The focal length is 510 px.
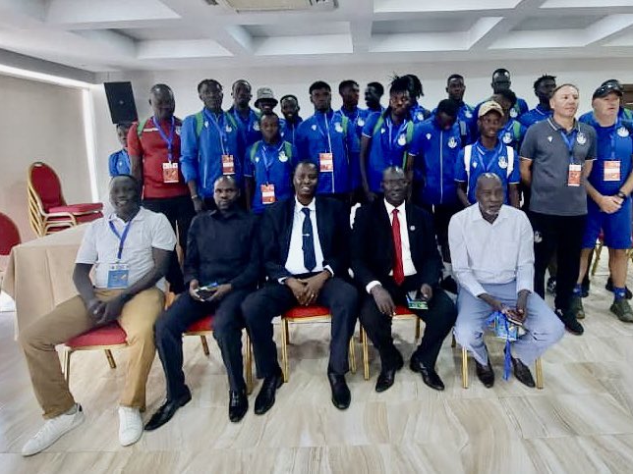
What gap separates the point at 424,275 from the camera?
2.93 m

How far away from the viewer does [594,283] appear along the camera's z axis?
15.6 ft

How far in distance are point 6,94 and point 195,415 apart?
186 inches

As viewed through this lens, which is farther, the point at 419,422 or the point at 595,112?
the point at 595,112

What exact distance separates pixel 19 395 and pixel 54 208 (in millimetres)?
3091

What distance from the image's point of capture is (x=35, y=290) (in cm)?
315

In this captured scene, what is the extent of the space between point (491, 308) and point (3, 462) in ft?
8.19

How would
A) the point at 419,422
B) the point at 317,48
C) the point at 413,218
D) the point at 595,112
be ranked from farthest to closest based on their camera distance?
the point at 317,48 > the point at 595,112 > the point at 413,218 > the point at 419,422

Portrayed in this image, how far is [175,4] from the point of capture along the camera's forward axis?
3703mm

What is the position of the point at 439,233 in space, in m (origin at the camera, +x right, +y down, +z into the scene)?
(0.91, -0.03, 3.76)

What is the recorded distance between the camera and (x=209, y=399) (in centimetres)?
281

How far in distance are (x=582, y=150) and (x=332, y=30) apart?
3328 millimetres

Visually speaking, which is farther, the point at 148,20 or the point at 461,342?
the point at 148,20

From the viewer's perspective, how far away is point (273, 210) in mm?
3035

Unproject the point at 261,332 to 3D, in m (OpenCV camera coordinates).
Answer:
(-0.29, 0.51, 2.73)

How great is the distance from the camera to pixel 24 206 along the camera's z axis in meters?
5.84

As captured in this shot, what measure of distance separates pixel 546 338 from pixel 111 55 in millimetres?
5305

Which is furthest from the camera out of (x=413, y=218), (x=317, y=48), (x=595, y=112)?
(x=317, y=48)

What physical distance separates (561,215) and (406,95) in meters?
1.31

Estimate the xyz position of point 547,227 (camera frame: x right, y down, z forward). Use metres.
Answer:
(1.56, -0.07, 3.42)

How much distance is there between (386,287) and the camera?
9.57ft

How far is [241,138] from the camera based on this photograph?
381cm
